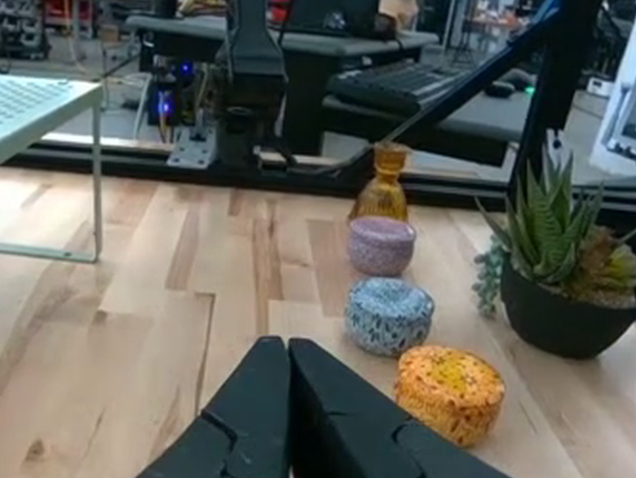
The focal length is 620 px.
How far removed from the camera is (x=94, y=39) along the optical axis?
3.402 m

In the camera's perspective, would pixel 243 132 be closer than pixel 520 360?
No

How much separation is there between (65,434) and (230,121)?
50.0 cm

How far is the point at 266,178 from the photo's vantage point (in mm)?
764

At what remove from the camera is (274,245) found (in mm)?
610

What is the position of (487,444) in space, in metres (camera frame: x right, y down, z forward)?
(0.102, 0.125, 0.390)

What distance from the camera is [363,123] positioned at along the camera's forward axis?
3.367 ft

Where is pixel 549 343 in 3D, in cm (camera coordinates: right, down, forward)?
(17.0, 7.9, 48.9)

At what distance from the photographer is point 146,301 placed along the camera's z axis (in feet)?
1.605

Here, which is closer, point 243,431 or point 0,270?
point 243,431

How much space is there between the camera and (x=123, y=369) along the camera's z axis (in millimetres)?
407

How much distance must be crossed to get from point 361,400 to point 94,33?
147.20 inches

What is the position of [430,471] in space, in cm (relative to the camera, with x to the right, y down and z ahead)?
(1.1, 2.3, 6.3)

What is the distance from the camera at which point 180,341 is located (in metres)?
0.448

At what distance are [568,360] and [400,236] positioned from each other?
17.5cm

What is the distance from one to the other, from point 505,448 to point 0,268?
413 millimetres

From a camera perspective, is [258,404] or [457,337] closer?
[258,404]

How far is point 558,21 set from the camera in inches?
29.48

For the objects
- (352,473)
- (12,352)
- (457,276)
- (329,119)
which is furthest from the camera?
(329,119)

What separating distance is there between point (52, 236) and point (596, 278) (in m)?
0.464

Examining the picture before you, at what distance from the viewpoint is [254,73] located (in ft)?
2.314

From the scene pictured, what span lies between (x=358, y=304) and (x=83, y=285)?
227 millimetres

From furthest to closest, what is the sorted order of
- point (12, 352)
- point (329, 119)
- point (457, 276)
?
point (329, 119)
point (457, 276)
point (12, 352)
